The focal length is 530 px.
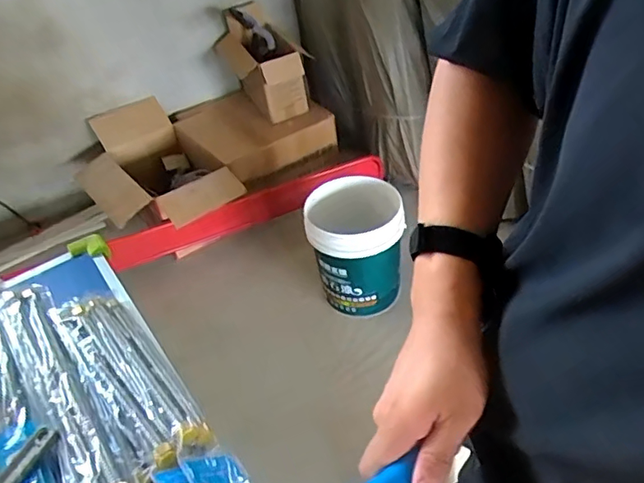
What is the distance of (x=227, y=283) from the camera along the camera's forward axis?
6.655 ft

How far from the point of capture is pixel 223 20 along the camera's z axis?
239.4cm

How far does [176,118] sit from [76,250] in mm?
1496

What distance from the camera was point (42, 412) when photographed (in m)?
0.689

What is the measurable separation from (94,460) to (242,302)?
138.2 cm

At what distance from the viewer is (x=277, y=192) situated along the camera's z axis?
217.0 cm

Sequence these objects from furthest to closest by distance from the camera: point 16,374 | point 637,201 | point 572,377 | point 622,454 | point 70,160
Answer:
point 70,160 → point 16,374 → point 572,377 → point 622,454 → point 637,201

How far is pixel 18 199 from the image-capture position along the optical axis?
2222 millimetres

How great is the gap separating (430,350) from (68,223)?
224.4 centimetres

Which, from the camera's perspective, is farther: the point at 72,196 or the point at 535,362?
the point at 72,196

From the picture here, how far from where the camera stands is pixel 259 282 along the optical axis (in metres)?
2.053

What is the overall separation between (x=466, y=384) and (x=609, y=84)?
8.37 inches

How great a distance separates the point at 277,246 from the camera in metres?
2.141

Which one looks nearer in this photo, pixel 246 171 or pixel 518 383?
pixel 518 383

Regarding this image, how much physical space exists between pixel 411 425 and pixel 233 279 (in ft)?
5.690

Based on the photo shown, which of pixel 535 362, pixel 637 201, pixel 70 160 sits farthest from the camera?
pixel 70 160

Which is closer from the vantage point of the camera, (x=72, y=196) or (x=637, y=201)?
(x=637, y=201)

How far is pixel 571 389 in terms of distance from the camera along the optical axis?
286mm

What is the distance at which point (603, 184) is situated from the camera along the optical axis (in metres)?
0.244

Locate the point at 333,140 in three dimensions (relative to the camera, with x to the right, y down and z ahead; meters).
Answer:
(0.055, -0.487, 2.557)

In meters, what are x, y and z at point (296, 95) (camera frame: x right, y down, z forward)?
(-0.113, -0.649, 2.381)

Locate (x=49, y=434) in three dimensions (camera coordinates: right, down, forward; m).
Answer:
(-0.320, 0.227, 0.648)

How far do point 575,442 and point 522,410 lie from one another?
0.047 metres
